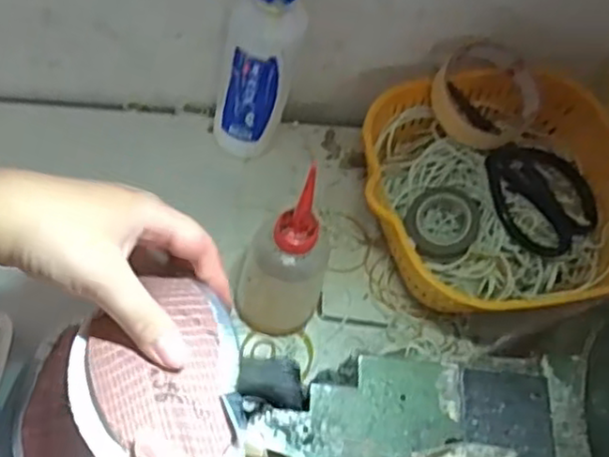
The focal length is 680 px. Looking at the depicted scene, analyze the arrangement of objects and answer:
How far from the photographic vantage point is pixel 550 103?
25.15 inches

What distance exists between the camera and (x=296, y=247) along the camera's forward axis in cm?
47.4

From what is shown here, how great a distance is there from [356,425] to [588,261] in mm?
331

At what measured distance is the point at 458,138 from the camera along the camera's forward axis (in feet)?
1.930

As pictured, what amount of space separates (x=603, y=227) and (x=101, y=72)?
42.8cm

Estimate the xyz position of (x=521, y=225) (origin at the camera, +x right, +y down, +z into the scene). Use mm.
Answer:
(161, 3, 578)

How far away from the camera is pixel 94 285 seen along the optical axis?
315 mm

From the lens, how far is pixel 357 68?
24.12 inches

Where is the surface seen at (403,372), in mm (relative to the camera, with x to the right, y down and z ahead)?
(50, 76, 365)

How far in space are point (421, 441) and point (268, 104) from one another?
31.3 cm

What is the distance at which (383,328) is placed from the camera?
22.58 inches

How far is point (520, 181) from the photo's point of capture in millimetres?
598

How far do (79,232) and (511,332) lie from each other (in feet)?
1.263

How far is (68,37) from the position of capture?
1.810 ft

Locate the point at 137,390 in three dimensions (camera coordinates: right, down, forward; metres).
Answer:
(-0.082, 0.079, 0.319)

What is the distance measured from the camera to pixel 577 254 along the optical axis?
23.89 inches

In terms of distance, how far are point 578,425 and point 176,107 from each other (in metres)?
0.422
